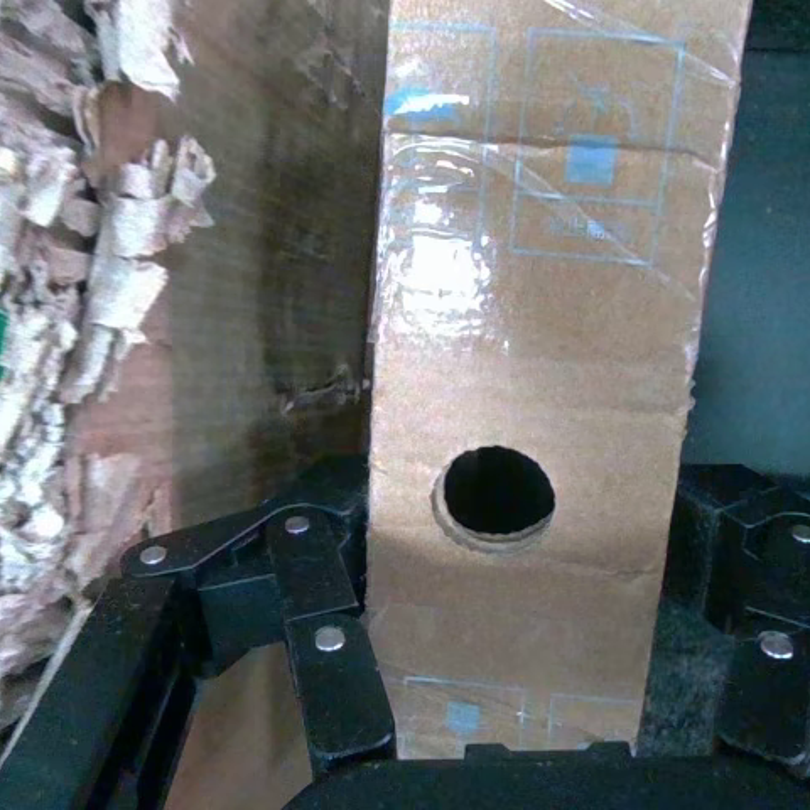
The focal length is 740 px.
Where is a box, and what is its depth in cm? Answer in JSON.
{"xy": [562, 102], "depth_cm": 11.2}
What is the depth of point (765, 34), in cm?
28.8
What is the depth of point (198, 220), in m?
0.12
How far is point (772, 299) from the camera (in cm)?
30.7
